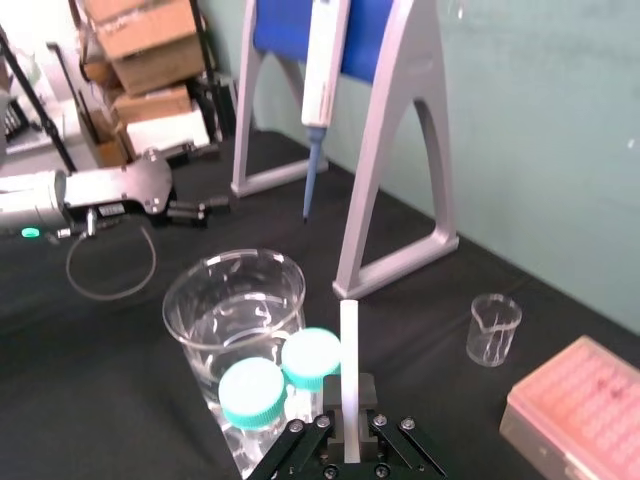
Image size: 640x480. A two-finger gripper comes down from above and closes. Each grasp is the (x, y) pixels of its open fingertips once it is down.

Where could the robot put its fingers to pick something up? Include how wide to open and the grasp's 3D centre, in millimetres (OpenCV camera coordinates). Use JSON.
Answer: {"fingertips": [[453, 323], [525, 347]], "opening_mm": 60, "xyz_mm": [143, 77, 341]}

